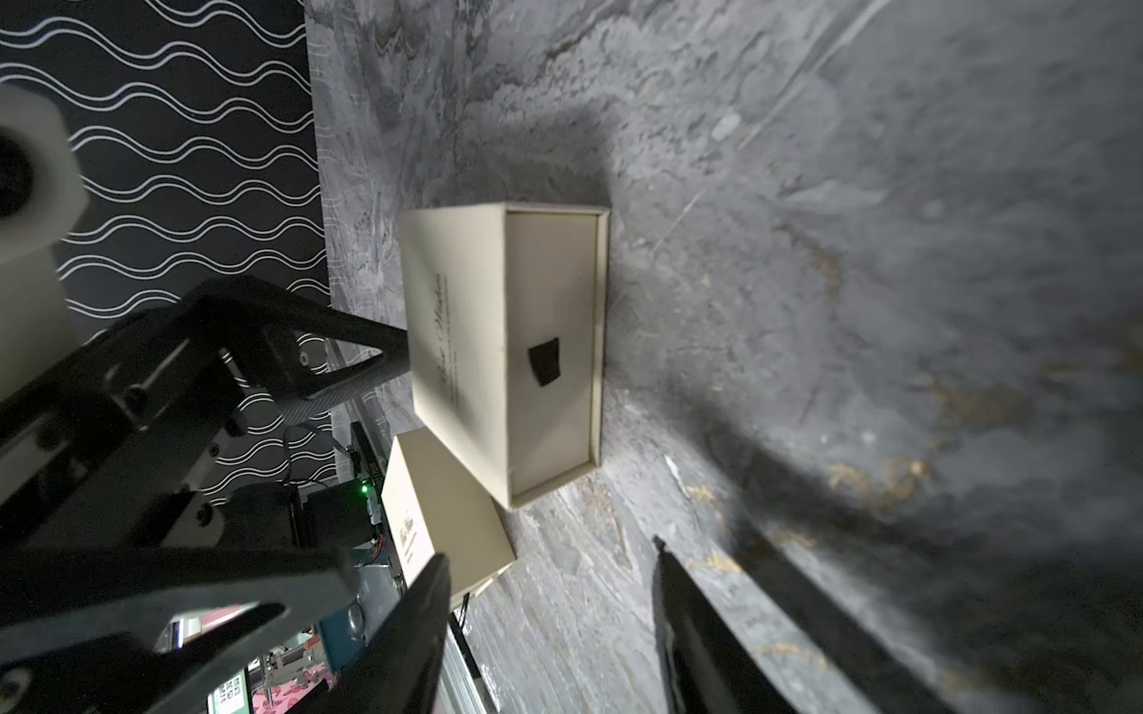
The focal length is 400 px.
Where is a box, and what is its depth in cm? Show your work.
Pixel: (502, 266)
Edge pixels: (493, 497), (505, 204)
Apparent size = sqrt((505 - 493)**2 + (497 - 204)**2) = 293 px
Real size ~ 7.7 cm
Depth = focal length * real size / apparent size = 400 * 7.7 / 293 = 10.5 cm
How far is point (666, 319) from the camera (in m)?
0.10
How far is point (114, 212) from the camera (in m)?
0.43
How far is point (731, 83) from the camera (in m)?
0.08
